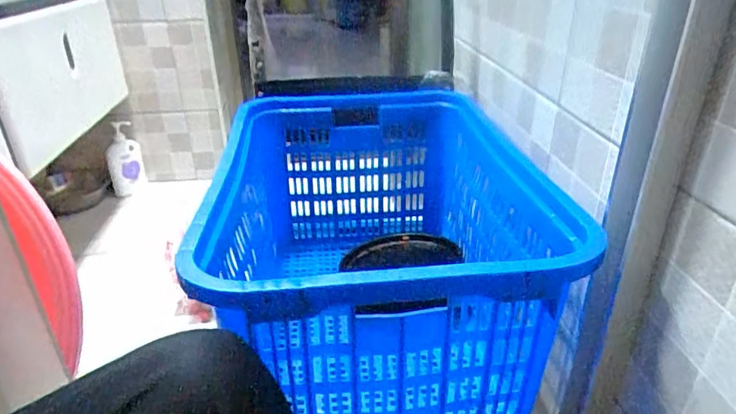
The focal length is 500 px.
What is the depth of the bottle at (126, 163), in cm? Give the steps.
Edges: (115, 121), (131, 195)
Actual size ≈ 25.0 cm
Apparent size = sqrt((131 - 115)^2 + (195 - 121)^2) = 76 px
Depth = focal length * actual size / apparent size = 500 * 25.0 / 76 = 164.5 cm
